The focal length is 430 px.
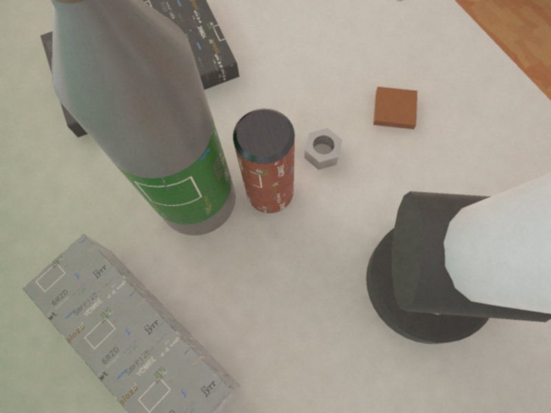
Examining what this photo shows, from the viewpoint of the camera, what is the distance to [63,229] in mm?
479

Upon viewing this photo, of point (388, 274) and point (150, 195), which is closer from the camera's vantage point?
point (150, 195)

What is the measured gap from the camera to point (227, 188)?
43.1cm

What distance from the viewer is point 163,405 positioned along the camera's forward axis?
1.147 ft

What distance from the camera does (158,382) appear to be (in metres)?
0.356

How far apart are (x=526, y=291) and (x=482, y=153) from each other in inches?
13.15

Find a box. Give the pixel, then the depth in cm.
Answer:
[128, 334], 37.0 cm

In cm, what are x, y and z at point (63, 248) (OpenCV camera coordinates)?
(-23.3, 4.7, 47.1)

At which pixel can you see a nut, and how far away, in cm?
(326, 140), 49.5 cm

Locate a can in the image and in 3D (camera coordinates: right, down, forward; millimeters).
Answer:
(266, 158), at (-8, -39, 354)

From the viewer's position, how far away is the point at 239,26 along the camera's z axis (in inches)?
22.45

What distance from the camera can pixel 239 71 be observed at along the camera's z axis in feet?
1.788

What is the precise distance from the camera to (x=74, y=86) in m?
0.241

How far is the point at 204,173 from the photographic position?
35.6 cm

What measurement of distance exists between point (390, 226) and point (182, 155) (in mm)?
256

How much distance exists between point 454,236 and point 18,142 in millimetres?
500

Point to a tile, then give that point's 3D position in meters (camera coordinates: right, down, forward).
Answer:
(395, 107), at (0.142, -0.117, 0.508)

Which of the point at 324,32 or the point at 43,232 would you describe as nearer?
the point at 43,232

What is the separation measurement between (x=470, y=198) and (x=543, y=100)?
29.3 cm

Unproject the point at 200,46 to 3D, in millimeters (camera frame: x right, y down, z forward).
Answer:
(-92, -197, 528)
